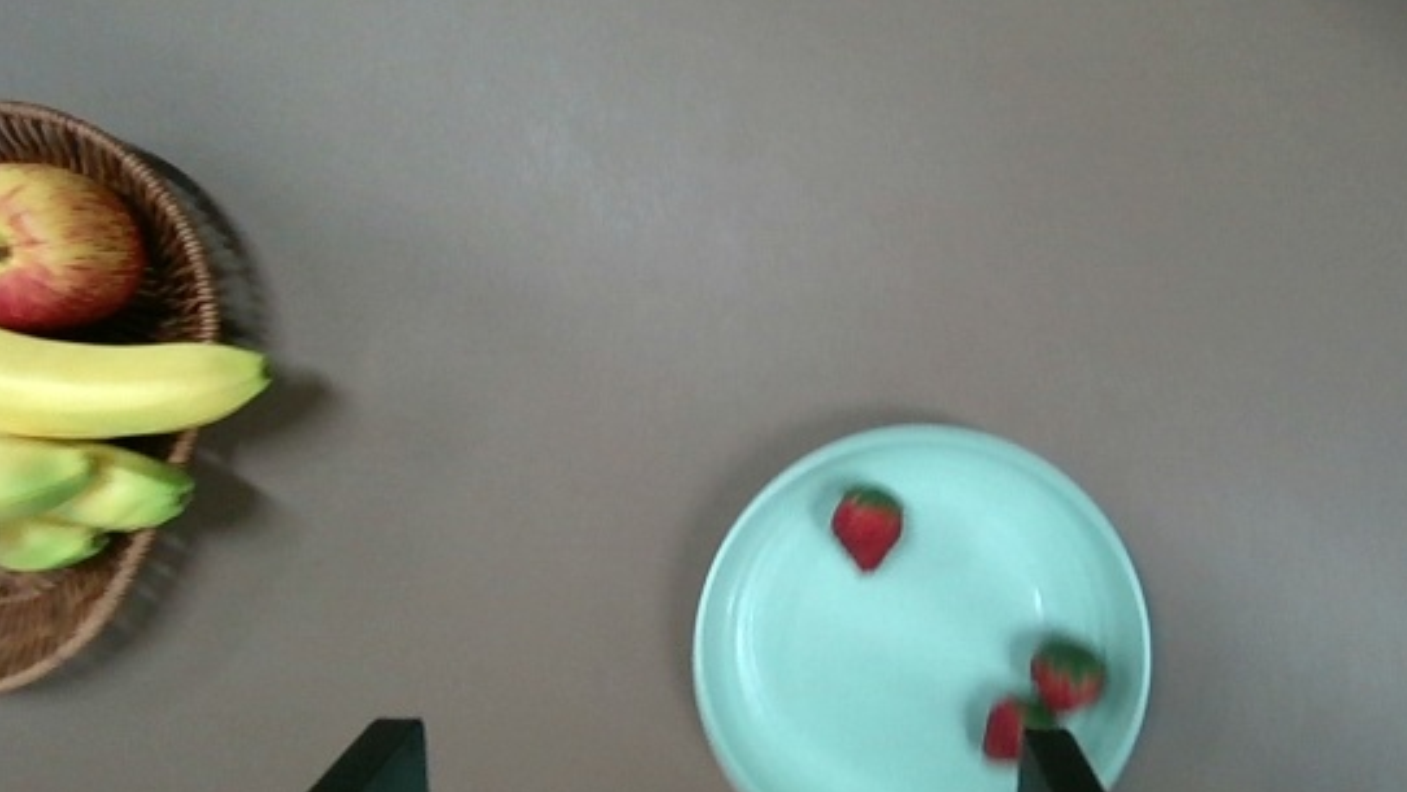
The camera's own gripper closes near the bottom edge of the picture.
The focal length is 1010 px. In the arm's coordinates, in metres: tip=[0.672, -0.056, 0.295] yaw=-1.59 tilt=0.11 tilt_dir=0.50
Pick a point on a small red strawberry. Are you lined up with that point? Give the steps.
Small red strawberry: at (868, 520)
Where the gripper would land: (800, 542)
Offset right in the picture ≈ 0.031 m
Offset up in the picture ≈ 0.012 m
Picture right, in the arm's axes = (cos(yaw), sin(yaw)) = (cos(-1.59), sin(-1.59)) = (-0.019, -1.000)
Picture up, in the arm's axes = (-sin(yaw), cos(yaw)) = (1.000, -0.019)
Move = offset right × picture right + offset up × picture up = 0.031 × (-0.019, -1.000) + 0.012 × (1.000, -0.019) = (0.011, -0.031) m
Target = tip + move = (0.672, -0.056) + (0.011, -0.031) = (0.683, -0.087) m
Length of the move = √(0.011² + (-0.031)²) = 0.033 m
Lined up (within 0.02 m)? 0.033 ≥ 0.02, so no
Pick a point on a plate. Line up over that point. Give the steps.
Plate: at (844, 684)
Where the gripper would land: (800, 542)
Offset right in the picture ≈ 0.019 m
Offset up in the picture ≈ -0.066 m
Picture right, in the arm's axes = (cos(yaw), sin(yaw)) = (cos(-1.59), sin(-1.59)) = (-0.019, -1.000)
Picture up, in the arm's axes = (-sin(yaw), cos(yaw)) = (1.000, -0.019)
Move = offset right × picture right + offset up × picture up = 0.019 × (-0.019, -1.000) + (-0.066) × (1.000, -0.019) = (-0.066, -0.018) m
Target = tip + move = (0.672, -0.056) + (-0.066, -0.018) = (0.606, -0.074) m
Length of the move = √((-0.066)² + (-0.018)²) = 0.068 m
Lined up before moving (within 0.02 m)? 0.068 ≥ 0.02, so no
